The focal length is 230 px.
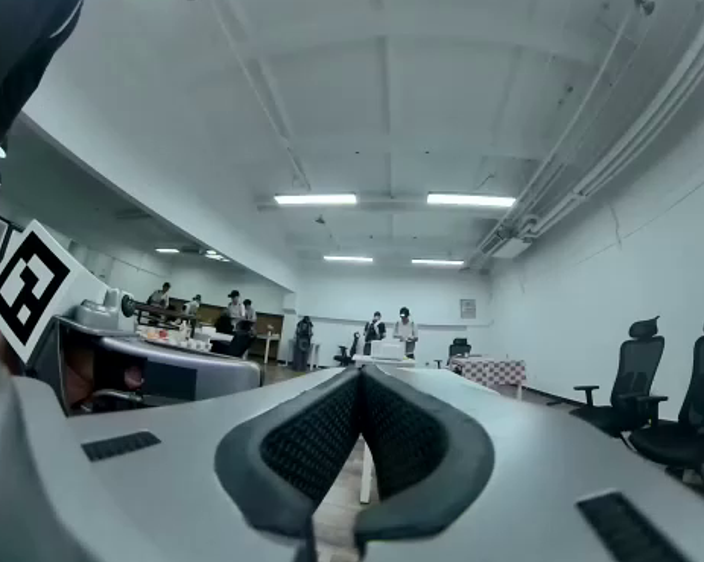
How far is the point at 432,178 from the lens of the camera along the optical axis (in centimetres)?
356.3

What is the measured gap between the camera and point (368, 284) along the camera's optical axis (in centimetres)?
645.9

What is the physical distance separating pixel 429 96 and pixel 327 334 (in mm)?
5871

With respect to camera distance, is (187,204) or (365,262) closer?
(187,204)

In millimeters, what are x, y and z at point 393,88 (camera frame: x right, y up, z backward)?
(472, 2263, -2138)

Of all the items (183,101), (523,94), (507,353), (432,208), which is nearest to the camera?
(523,94)

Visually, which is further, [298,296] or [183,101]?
[298,296]

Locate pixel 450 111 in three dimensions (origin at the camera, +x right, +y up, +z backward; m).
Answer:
(1.281, 2.182, -2.350)

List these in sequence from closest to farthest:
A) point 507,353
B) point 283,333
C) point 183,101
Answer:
point 183,101 → point 507,353 → point 283,333

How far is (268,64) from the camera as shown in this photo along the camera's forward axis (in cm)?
195.1

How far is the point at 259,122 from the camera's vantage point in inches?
107.66

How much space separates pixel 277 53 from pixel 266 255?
4.000 m

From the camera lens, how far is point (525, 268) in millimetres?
4223

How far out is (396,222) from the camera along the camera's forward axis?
192.23 inches

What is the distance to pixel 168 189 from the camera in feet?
8.060

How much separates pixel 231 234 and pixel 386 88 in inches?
136.51

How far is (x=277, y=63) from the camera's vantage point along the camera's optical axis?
1941mm

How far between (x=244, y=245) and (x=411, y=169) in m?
3.420

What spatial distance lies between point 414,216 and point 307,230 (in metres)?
2.637

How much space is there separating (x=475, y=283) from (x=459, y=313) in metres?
0.984

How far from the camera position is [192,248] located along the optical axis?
5.744 m

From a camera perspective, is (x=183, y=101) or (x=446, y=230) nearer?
(x=183, y=101)

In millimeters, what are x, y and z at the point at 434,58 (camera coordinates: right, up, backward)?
(888, 2419, -1742)
